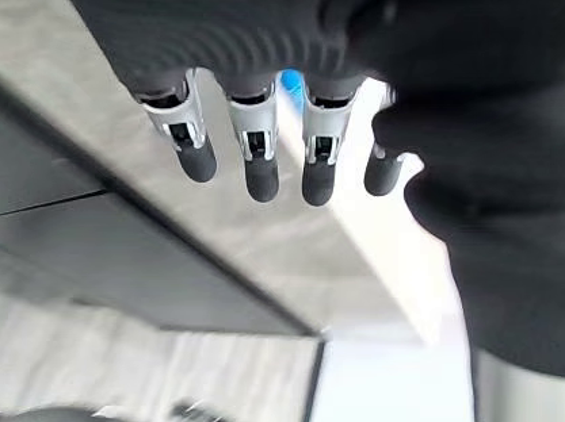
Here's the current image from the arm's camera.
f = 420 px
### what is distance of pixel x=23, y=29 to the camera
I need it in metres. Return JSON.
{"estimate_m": 0.324}

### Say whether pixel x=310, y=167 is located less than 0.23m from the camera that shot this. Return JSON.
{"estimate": true}

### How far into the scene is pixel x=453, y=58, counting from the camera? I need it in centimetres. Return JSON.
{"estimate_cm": 6.2}

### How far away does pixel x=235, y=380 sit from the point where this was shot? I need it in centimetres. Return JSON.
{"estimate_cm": 127.1}

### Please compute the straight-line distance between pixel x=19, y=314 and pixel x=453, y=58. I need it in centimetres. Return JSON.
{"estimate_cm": 91.0}

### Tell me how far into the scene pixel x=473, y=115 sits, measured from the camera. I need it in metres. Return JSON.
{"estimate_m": 0.064}

